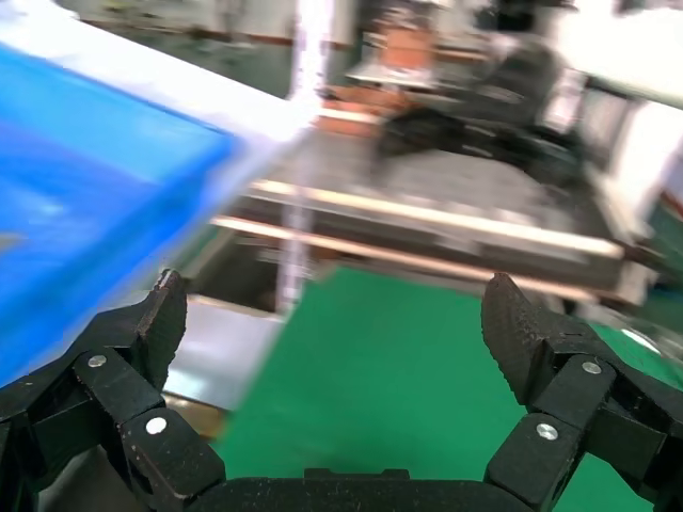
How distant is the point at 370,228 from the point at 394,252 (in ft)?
0.267

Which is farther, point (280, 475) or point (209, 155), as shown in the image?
point (280, 475)

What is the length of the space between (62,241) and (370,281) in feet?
1.855

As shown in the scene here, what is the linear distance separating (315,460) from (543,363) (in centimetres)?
44.9

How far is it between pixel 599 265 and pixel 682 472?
0.969 meters

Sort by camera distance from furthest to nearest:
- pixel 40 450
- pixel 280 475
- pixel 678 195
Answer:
pixel 678 195
pixel 280 475
pixel 40 450

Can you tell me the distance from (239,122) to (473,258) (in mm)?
602

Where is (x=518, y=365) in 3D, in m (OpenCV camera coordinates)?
(0.050, 0.031, 0.135)

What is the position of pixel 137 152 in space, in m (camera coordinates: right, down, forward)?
(-0.179, -0.091, 0.395)

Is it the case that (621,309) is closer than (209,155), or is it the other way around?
(209,155)

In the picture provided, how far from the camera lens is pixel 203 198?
1.238 ft

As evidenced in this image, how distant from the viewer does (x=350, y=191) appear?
1.042 m

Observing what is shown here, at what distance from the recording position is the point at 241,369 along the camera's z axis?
30.04 inches

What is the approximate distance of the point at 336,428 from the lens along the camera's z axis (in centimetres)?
55.7

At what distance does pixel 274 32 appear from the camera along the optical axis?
5.049 metres

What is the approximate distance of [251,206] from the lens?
3.614 feet

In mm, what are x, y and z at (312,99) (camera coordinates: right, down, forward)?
(-39, -204, 605)

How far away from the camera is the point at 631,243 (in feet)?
3.000

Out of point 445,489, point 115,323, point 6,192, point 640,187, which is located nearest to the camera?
point 445,489

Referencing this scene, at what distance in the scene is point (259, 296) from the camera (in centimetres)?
149.6

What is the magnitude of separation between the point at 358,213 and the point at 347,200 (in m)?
0.071

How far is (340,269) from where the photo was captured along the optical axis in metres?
0.836

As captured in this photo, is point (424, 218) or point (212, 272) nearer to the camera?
point (424, 218)
